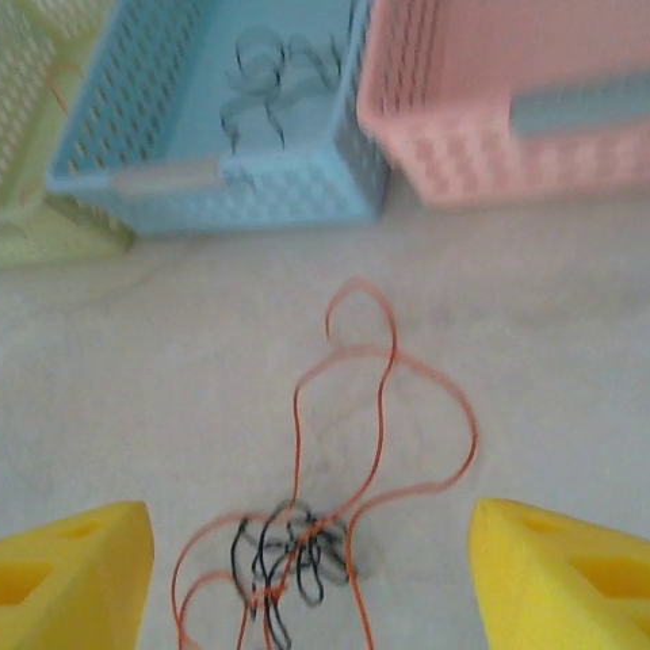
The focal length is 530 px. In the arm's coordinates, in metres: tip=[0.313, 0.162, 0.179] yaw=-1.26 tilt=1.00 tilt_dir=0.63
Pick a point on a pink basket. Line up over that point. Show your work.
Pink basket: pixel (448, 67)
Spot straight below the gripper: (476, 565)
Error right in the image ≈ 0.028 m (measured in the arm's xy plane; from this camera angle, the point appears left of the landing spot)
Error up in the image ≈ 0.276 m
Image right, in the arm's axes = (cos(yaw), sin(yaw)) = (cos(-1.26), sin(-1.26)) = (0.306, -0.952)
Image up, in the arm's axes = (-sin(yaw), cos(yaw)) = (0.952, 0.306)
Move = error right × image right + error up × image up = 0.028 × (0.306, -0.952) + 0.276 × (0.952, 0.306) = (0.271, 0.058) m
Target = tip + move = (0.313, 0.162) + (0.271, 0.058) = (0.584, 0.220) m
Distance to move = √(0.271² + 0.058²) = 0.277 m
Already lined up (within 0.02 m)? 0.277 ≥ 0.02, so no
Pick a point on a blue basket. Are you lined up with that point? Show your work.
Blue basket: pixel (214, 121)
Spot straight below the gripper: (476, 565)
Error right in the image ≈ -0.147 m
Error up in the image ≈ 0.316 m
Image right, in the arm's axes = (cos(yaw), sin(yaw)) = (cos(-1.26), sin(-1.26)) = (0.306, -0.952)
Image up, in the arm's axes = (-sin(yaw), cos(yaw)) = (0.952, 0.306)
Move = error right × image right + error up × image up = -0.147 × (0.306, -0.952) + 0.316 × (0.952, 0.306) = (0.256, 0.237) m
Target = tip + move = (0.313, 0.162) + (0.256, 0.237) = (0.569, 0.399) m
Distance to move = √(0.256² + 0.237²) = 0.349 m
Lined up (within 0.02 m)? 0.349 ≥ 0.02, so no
